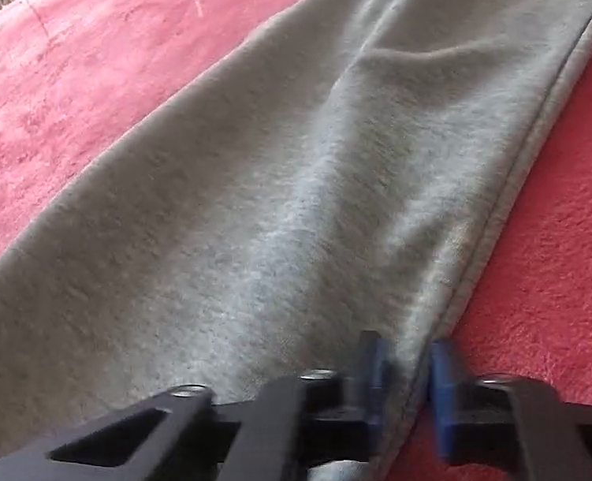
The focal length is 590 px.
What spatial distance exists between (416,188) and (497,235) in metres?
0.030

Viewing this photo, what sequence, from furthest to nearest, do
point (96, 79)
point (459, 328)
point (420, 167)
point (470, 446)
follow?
1. point (96, 79)
2. point (420, 167)
3. point (459, 328)
4. point (470, 446)

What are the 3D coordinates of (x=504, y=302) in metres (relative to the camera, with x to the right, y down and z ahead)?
(0.059, 0.018, 0.163)

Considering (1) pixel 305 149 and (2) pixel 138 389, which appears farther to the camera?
(1) pixel 305 149

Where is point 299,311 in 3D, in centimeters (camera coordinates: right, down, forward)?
(0.1, 2.0, 16.7)

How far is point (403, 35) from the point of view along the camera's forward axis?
0.246 metres

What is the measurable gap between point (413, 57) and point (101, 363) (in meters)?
0.169

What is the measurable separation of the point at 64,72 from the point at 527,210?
35.2 cm

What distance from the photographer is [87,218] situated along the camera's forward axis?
0.726 ft

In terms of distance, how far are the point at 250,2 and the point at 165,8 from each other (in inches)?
3.29

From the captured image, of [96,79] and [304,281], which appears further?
[96,79]

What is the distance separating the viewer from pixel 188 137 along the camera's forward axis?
0.245m

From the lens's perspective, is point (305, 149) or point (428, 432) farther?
point (305, 149)

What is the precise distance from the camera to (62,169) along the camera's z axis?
1.008 feet

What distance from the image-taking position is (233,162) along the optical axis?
0.241 metres

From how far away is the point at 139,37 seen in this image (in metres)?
0.394

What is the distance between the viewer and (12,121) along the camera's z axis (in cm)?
38.2

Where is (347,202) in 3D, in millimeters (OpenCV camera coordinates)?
(16, -12, 190)

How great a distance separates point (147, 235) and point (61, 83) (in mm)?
229

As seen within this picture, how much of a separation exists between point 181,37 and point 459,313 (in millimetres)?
282

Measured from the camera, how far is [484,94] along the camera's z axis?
214 millimetres

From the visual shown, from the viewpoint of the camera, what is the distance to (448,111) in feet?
0.702

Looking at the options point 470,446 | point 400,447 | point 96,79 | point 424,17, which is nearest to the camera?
point 470,446
